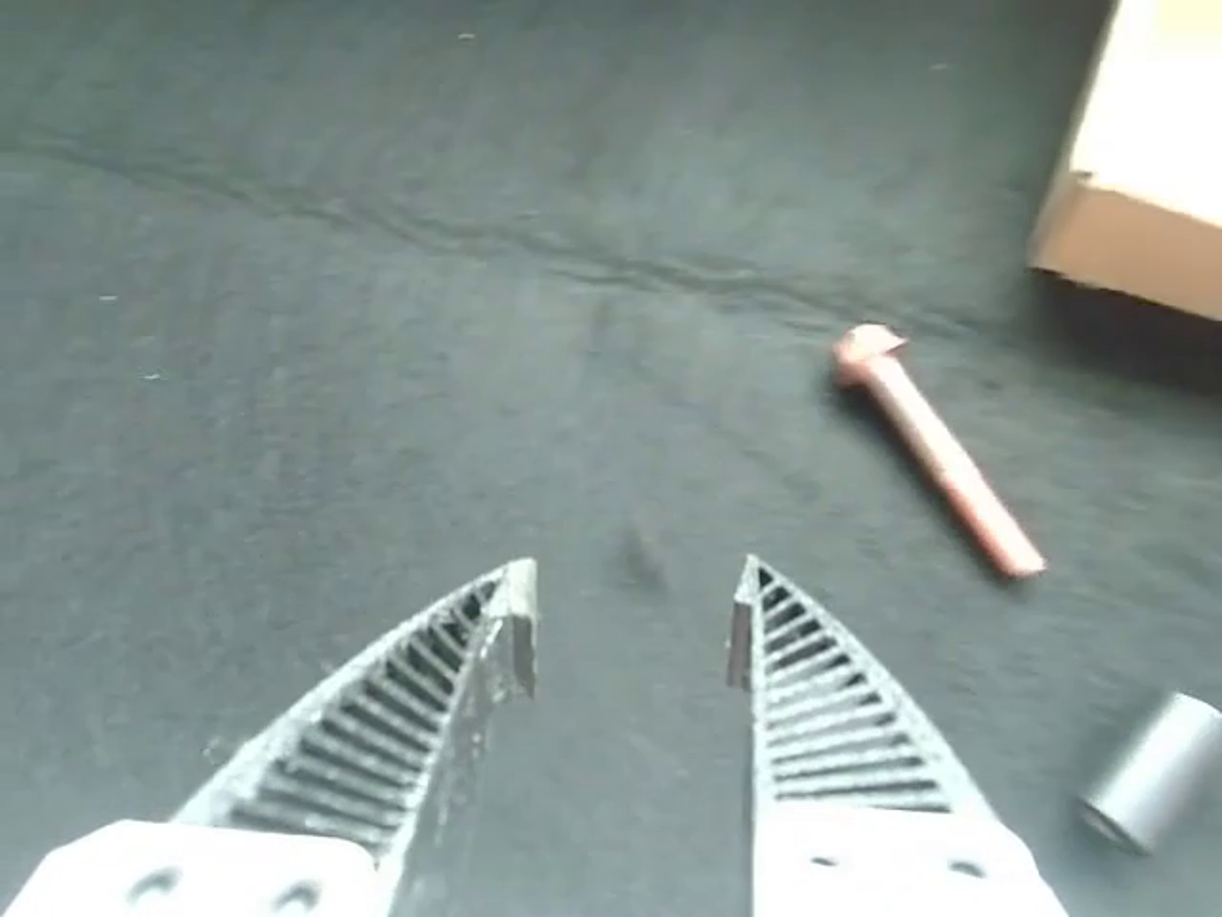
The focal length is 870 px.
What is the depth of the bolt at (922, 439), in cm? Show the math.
True size ~ 7.3 cm
Edge pixels: (853, 329), (1007, 575)
Size in the image = sqrt((1007 - 853)**2 + (575 - 329)**2) = 290 px
Distance = focal length * true size / size in the image = 870 * 7.3 / 290 = 21.9 cm
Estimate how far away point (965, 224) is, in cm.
25.3
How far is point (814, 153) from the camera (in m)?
0.256
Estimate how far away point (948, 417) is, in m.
0.231
